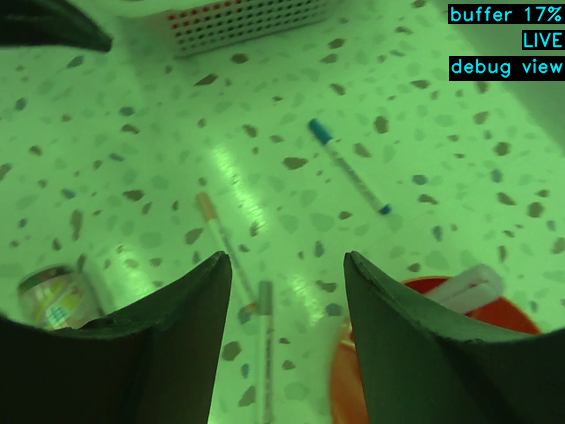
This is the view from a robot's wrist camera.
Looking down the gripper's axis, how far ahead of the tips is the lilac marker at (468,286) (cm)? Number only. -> 2.6
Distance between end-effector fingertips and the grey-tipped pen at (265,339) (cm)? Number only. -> 18.6
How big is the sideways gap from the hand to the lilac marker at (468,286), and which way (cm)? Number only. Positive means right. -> 11.6
